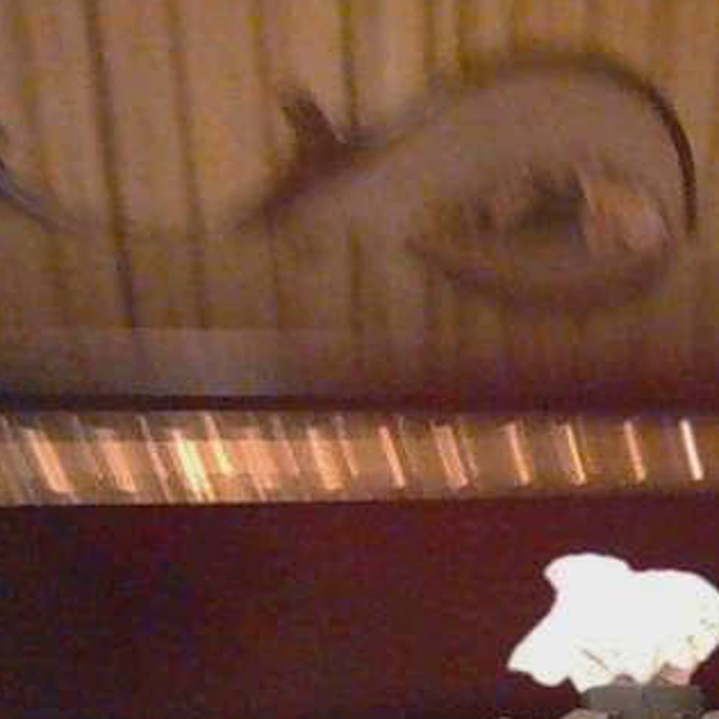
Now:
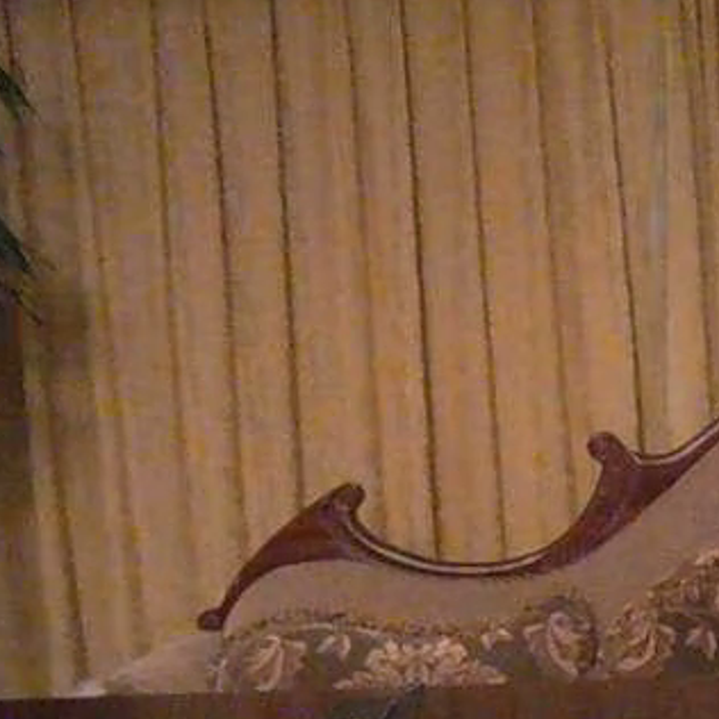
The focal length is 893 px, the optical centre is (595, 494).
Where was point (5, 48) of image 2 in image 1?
out of view
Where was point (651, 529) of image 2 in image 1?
[353, 208]
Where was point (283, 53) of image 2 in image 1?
out of view
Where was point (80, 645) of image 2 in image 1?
out of view
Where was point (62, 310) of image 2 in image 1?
out of view
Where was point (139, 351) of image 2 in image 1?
out of view
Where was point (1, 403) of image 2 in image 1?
out of view
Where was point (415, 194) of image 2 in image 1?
out of view
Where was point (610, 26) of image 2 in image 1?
out of view
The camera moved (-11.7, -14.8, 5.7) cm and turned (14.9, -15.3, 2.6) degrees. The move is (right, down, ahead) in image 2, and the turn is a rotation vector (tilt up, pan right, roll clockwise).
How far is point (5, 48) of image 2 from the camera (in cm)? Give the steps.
In image 1: out of view, so can't triangulate
Estimated depth ≈ 237.0 cm
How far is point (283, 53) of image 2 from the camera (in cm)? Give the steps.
In image 1: out of view, so can't triangulate
Estimated depth ≈ 233.3 cm
